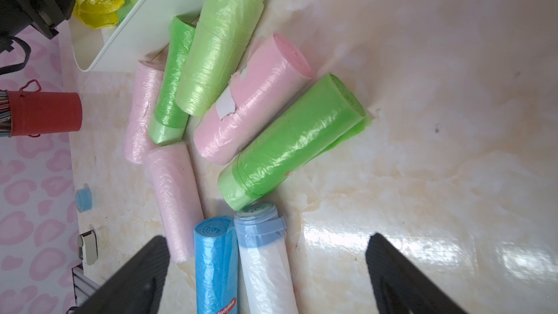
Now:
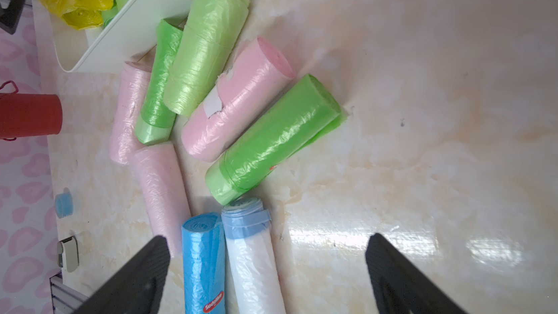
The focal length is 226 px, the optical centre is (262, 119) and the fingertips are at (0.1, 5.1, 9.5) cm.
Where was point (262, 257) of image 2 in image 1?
[276, 268]
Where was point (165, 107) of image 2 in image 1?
[177, 108]
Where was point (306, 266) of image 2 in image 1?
[324, 279]
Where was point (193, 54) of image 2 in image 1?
[206, 52]
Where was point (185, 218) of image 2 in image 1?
[198, 220]
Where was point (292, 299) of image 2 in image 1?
[308, 313]
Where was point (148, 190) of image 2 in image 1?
[161, 191]
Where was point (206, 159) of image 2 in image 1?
[218, 162]
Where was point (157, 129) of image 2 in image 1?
[170, 129]
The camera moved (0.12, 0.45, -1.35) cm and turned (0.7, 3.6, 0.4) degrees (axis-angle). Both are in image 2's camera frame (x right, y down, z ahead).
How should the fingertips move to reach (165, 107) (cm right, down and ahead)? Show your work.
Match in image 1: (177, 108)
Lens distortion: small
Corrected for the turn = (177, 108) rotated by (-0.7, -3.6, -0.4) degrees = (160, 111)
Shift in x = 160 − 165 = -5 px, too small to triangulate
Depth by eye ≈ 28.7 cm
Right of the camera = (x − centre x) × depth / focal length = (165 − 262) × 28.7 / 226 = -12.3 cm
Down from the camera = (y − centre y) × depth / focal length = (107 − 119) × 28.7 / 226 = -1.5 cm
From the fingertips = (right, down, depth) − fingertips = (-12.3, -1.5, 28.7) − (0.1, 5.1, 9.5) = (-12.4, -6.6, 19.2) cm
If I closed now, would that point be between the fingertips? no
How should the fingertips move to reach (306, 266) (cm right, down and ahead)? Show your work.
Match in image 1: (324, 279)
Lens distortion: small
Corrected for the turn = (324, 279) rotated by (-0.7, -3.6, -0.4) degrees = (311, 280)
Shift in y = 280 − 266 = 14 px
Pixels from centre = 280 − 119 = 161 px
Depth = (focal length × move down − pixels from centre × move ahead) / shift = (226 × 0.45 − 161 × (-1.35)) / 14 = (101.7 − (-217.35)) / 14 = 319.05 / 14 = 22.8 cm
Right of the camera ≈ 4.4 cm
Down from the camera ≈ 13.9 cm
From the fingertips = (right, down, depth) − fingertips = (4.4, 13.9, 22.8) − (0.1, 5.1, 9.5) = (4.3, 8.8, 13.3) cm
If I closed now, would that point be between the fingertips? no
